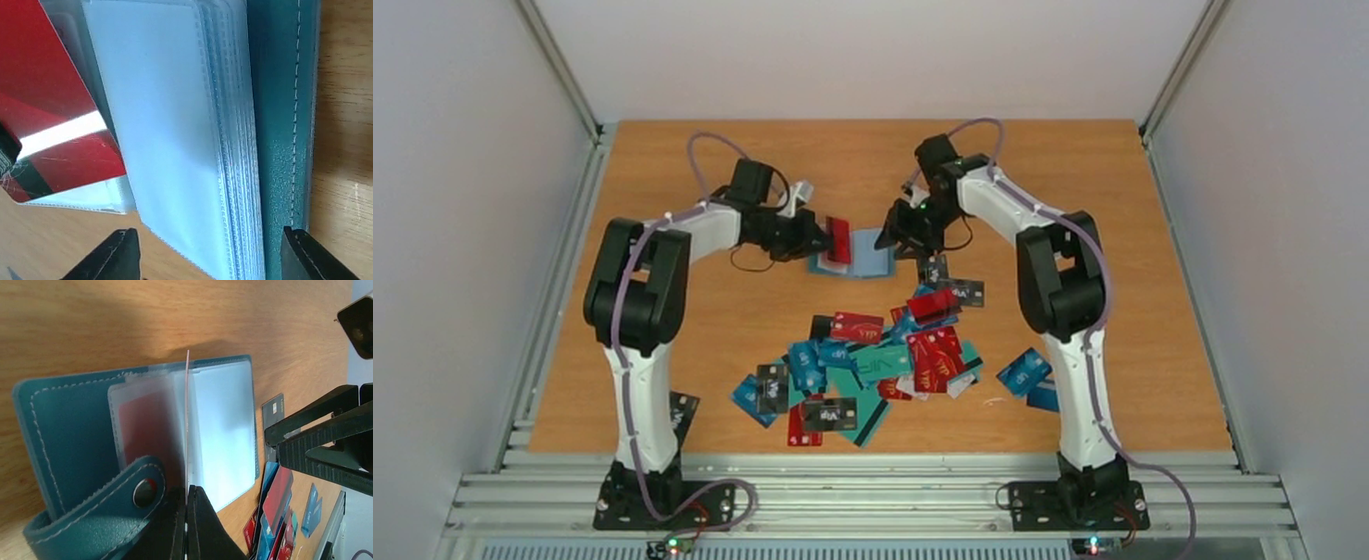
**Question:** If the end effector travels 3 cm straight along where it's pointed, does it stop short of the held red card at pixel (16,75)? (yes/no)
**Answer:** Yes

**Question:** Up or down in the image to point at the held red card at pixel (16,75)?
**Answer:** Up

**Question:** The gripper needs to line up with the held red card at pixel (16,75); what side-to-side move does that take?
**Answer:** Left by 6.7 cm

